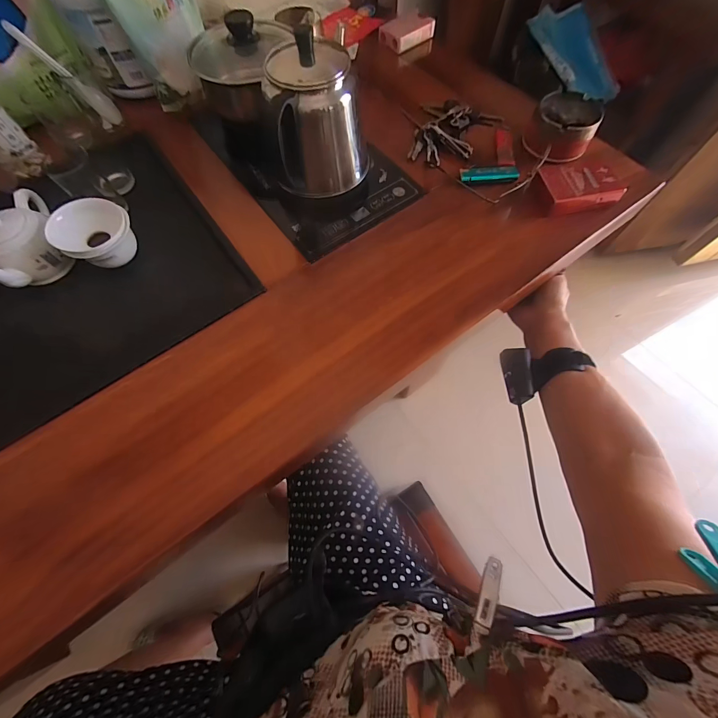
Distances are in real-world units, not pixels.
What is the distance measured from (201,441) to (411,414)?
68.5 centimetres

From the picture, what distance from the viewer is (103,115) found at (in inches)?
19.20

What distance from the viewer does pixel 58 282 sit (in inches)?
16.04

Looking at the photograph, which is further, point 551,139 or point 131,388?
point 551,139

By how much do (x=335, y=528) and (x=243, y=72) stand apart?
66.2 cm

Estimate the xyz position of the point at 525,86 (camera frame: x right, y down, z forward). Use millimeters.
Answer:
(399, -654, 790)

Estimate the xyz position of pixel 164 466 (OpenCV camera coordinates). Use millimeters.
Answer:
(-177, 98, 298)

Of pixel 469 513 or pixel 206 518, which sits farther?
pixel 469 513

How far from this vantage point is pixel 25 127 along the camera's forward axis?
0.465 meters

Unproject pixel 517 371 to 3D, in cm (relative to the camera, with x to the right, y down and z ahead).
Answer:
(19.5, 1.6, 40.4)

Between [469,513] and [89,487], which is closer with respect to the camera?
[89,487]

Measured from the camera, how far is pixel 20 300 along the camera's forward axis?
1.254 ft

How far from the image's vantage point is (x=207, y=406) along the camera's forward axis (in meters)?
0.323

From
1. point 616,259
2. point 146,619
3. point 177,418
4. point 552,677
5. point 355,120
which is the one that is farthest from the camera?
point 616,259

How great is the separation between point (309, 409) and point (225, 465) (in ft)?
0.306

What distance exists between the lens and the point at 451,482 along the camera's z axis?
850 millimetres

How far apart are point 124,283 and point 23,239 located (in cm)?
10.0

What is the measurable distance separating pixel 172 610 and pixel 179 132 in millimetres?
977

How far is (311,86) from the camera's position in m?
0.339

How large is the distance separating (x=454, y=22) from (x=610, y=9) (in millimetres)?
398

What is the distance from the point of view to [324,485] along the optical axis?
1.625 ft

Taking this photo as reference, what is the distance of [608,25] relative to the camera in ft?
2.635

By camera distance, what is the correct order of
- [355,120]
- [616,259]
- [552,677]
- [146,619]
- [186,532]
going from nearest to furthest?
1. [552,677]
2. [186,532]
3. [355,120]
4. [146,619]
5. [616,259]
